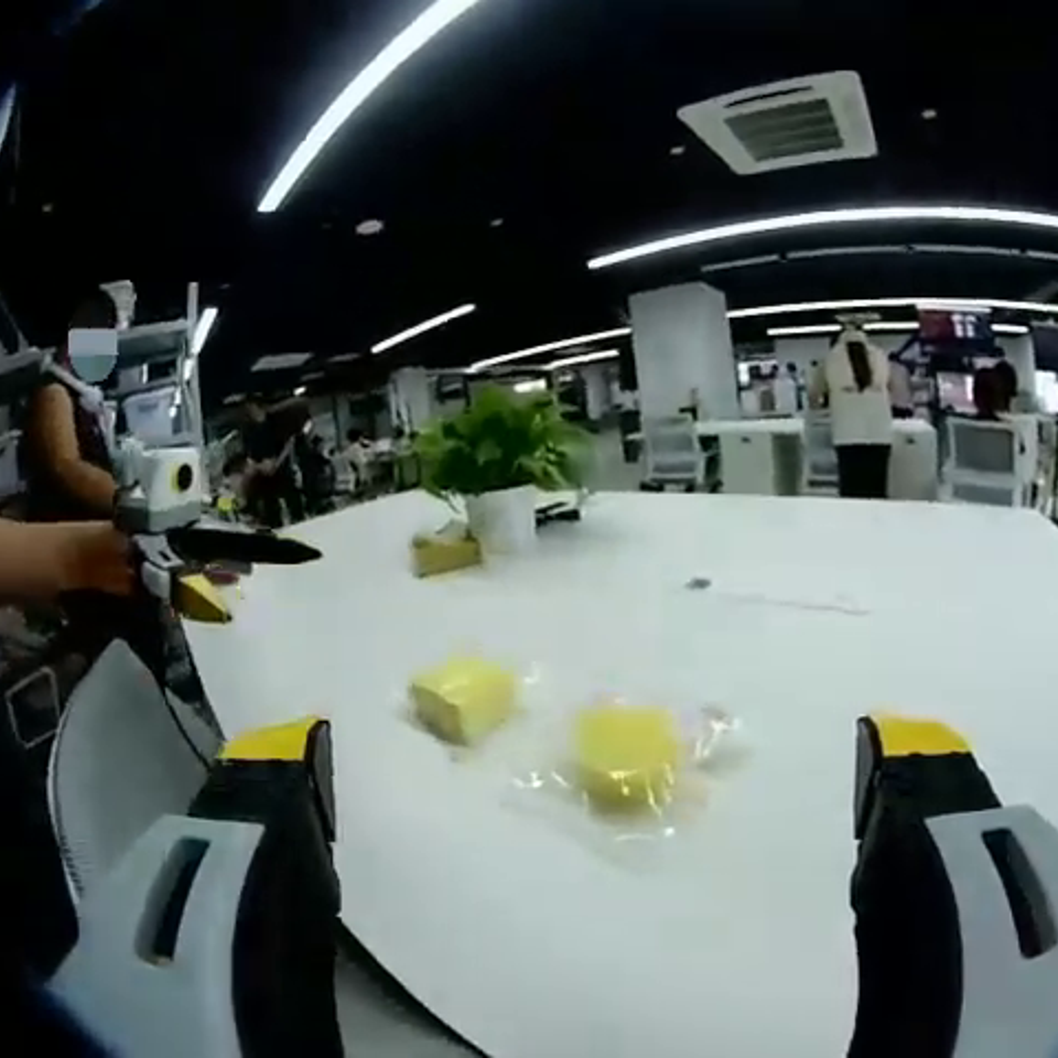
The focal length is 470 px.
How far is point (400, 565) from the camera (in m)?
0.920
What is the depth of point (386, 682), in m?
0.475
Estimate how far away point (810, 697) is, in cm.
37.0
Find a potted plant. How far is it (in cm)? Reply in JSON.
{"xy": [503, 450], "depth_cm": 86.5}
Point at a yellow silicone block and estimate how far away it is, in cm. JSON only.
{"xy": [463, 699], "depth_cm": 37.1}
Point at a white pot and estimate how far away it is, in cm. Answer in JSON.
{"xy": [497, 516], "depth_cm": 88.6}
